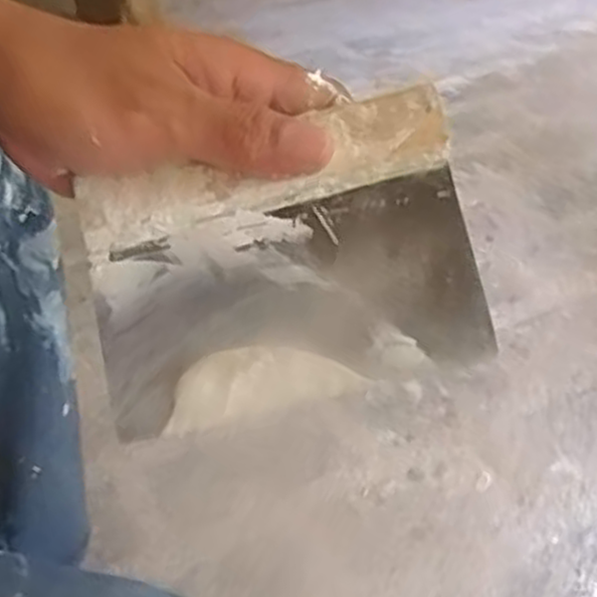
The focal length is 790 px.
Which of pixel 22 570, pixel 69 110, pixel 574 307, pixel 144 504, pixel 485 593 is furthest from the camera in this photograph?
pixel 574 307

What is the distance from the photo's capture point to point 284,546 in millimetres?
738

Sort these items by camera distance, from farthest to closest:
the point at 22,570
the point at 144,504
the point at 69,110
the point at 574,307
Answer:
the point at 574,307 → the point at 144,504 → the point at 22,570 → the point at 69,110

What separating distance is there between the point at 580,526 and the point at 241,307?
0.57 metres

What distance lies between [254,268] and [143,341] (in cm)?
5.2

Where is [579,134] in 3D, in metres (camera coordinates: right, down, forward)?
(0.492, -0.285, 1.411)

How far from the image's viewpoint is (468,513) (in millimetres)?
764

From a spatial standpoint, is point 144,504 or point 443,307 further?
point 144,504

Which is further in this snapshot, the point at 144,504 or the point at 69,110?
the point at 144,504

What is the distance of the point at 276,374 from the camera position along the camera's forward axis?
293 mm

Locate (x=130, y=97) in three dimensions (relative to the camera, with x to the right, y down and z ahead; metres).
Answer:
(-0.060, -0.071, 0.292)

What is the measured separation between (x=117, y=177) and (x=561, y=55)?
149.2 cm

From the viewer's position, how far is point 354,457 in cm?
81.7

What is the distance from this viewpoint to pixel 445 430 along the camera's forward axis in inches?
33.38

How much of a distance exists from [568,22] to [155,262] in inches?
64.32

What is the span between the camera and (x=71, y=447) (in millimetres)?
566

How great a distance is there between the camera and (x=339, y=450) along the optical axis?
0.82m

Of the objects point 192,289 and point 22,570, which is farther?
point 22,570

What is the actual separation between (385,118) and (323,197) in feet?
0.12

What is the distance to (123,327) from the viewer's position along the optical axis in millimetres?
313

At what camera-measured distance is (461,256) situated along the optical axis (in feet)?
0.99

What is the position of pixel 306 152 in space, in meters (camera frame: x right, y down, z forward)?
(0.003, -0.054, 0.304)

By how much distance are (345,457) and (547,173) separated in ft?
2.31
